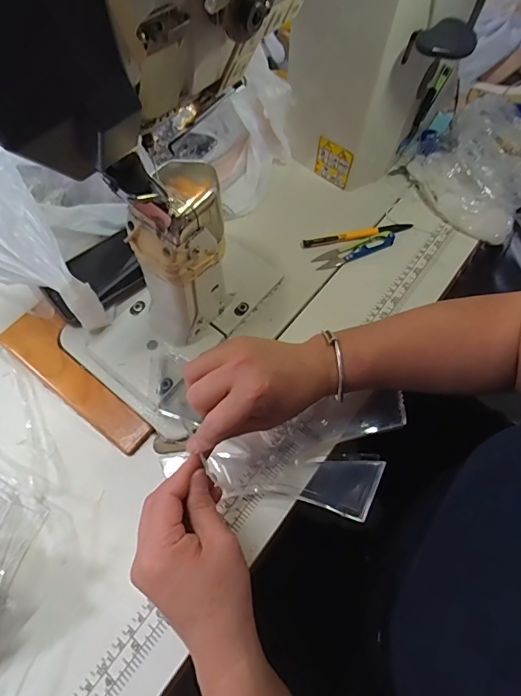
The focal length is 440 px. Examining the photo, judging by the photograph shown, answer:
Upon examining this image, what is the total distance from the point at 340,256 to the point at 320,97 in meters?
0.189

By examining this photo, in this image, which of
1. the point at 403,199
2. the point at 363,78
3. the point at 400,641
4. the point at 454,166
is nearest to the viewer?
the point at 400,641

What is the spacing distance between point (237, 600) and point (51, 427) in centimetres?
25.1

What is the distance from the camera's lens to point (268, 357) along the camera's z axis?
0.334m

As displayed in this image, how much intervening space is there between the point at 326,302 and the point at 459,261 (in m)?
0.215

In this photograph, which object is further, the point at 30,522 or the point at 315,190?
the point at 315,190

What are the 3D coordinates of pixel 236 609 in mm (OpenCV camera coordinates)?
(-14, 165, 294)

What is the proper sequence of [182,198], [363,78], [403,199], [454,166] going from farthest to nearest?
[403,199] → [454,166] → [363,78] → [182,198]

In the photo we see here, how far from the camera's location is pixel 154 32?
18.0 cm

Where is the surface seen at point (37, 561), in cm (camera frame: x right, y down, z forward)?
(-18.2, 17.3, 38.5)

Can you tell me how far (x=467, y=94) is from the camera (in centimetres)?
62.8

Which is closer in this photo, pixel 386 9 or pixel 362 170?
pixel 386 9

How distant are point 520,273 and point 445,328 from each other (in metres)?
0.349

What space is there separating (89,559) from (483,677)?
29.6 centimetres

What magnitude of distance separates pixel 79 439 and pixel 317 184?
0.413 meters

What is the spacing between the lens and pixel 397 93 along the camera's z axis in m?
0.454

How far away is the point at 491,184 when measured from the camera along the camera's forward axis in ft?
1.529

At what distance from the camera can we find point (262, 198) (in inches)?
21.06

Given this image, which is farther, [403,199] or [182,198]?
[403,199]

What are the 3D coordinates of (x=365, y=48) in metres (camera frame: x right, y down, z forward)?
(0.106, -0.303, 0.411)

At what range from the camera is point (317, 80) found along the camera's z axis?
1.540 ft

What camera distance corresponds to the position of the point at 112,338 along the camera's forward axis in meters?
0.453

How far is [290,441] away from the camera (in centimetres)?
40.5
